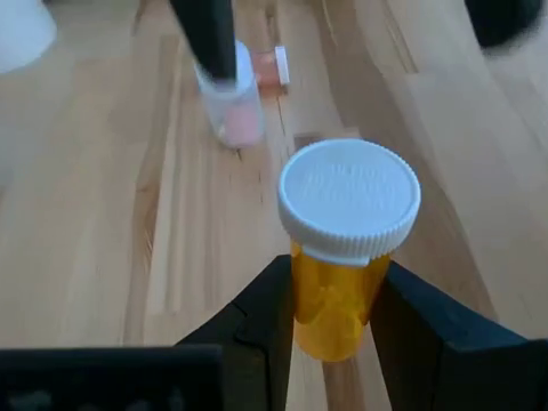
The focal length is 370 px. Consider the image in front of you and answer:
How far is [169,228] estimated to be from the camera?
0.729 ft

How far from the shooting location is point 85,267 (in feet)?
0.705

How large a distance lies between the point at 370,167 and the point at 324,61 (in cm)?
24.3

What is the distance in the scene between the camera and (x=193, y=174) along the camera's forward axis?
0.243 m

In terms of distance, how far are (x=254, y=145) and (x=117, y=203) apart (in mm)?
94

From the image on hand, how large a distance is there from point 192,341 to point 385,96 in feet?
0.800

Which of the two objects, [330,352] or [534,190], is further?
[534,190]

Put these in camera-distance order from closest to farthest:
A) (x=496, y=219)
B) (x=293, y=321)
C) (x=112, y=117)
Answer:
(x=293, y=321) → (x=496, y=219) → (x=112, y=117)

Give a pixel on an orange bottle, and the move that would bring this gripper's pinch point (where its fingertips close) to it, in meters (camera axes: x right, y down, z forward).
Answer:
(341, 257), offset (-0.005, -0.009, -0.040)

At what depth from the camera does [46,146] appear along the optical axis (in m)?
0.271

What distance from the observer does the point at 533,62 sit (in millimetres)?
265

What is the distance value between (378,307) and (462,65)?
0.255 metres

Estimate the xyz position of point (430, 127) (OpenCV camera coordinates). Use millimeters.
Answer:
(106, -53, 242)

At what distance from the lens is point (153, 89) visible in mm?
294

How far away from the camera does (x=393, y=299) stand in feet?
0.258

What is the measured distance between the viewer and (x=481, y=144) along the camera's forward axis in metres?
0.230

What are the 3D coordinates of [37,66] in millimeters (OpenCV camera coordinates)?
(-201, -118, 326)

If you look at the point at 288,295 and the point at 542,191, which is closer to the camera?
the point at 288,295
